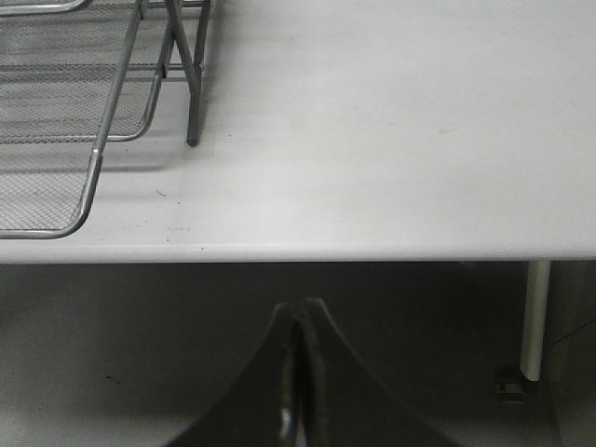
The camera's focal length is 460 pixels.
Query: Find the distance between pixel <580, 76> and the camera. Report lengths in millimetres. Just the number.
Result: 467
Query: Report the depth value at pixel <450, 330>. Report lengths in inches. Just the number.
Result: 37.8
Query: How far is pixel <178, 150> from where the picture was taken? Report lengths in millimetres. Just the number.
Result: 450
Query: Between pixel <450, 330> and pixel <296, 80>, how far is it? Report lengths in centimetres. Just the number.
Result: 68.7
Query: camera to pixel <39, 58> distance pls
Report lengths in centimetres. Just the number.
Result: 51.2
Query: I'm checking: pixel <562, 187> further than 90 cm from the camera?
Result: no
